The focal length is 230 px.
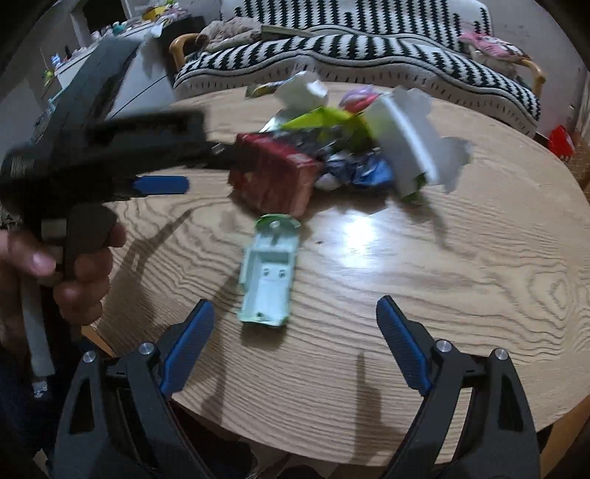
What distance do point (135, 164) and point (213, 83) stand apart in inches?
35.30

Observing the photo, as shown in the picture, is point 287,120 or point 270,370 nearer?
point 270,370

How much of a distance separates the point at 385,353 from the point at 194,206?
0.222 metres

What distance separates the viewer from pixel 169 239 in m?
0.203

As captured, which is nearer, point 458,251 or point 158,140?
point 158,140

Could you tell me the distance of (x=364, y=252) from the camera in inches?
6.70

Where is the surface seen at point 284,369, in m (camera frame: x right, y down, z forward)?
(-0.008, 0.085, 0.132)

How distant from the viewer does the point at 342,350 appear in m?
0.135

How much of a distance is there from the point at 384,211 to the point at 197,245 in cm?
17.2

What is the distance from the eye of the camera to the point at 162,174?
0.263m

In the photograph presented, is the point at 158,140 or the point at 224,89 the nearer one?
the point at 158,140

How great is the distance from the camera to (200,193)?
231 millimetres

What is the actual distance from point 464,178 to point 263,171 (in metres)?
0.222

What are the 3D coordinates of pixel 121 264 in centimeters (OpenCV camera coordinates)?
(-19.4, 2.6, 19.5)

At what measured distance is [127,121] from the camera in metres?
0.063

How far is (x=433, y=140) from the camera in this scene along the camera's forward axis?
155 mm

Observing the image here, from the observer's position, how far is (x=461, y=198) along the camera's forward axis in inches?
7.31
